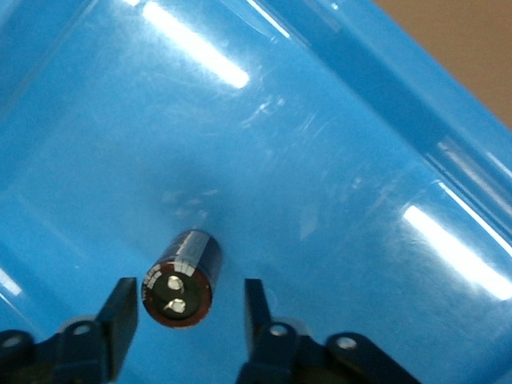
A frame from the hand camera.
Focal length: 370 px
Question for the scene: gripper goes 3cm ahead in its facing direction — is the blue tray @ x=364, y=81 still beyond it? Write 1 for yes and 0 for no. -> 0
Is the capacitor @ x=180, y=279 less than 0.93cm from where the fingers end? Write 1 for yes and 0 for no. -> 0
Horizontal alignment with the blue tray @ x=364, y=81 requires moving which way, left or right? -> right
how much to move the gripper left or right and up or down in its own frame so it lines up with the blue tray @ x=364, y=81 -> right: 7.9cm, up: 10.2cm
